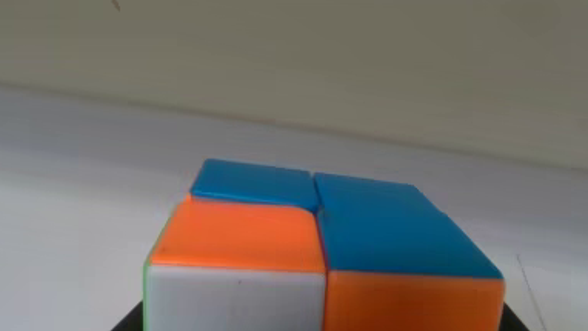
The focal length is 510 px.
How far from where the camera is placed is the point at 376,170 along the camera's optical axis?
230 mm

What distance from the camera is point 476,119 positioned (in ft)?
0.78

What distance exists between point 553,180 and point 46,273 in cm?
22.0

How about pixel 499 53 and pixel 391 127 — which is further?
pixel 391 127

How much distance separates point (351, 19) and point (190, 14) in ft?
0.23

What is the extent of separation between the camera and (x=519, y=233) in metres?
0.21

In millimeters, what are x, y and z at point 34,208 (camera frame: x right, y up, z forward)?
(-94, -16, 179)

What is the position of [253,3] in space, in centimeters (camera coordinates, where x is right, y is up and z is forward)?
(-1.7, 6.9, 21.3)

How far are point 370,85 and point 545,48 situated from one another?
0.07 m

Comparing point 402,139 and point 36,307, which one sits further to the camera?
point 402,139

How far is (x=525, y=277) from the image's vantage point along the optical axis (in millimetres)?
191

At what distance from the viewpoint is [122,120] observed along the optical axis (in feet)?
0.76

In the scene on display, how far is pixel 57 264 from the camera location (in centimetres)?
16.1

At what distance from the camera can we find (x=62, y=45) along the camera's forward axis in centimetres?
22.9

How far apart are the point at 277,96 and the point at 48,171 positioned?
10.4cm

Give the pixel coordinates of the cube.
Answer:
(316, 288)

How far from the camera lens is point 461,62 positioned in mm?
222

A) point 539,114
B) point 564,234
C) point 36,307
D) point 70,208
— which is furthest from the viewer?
point 539,114
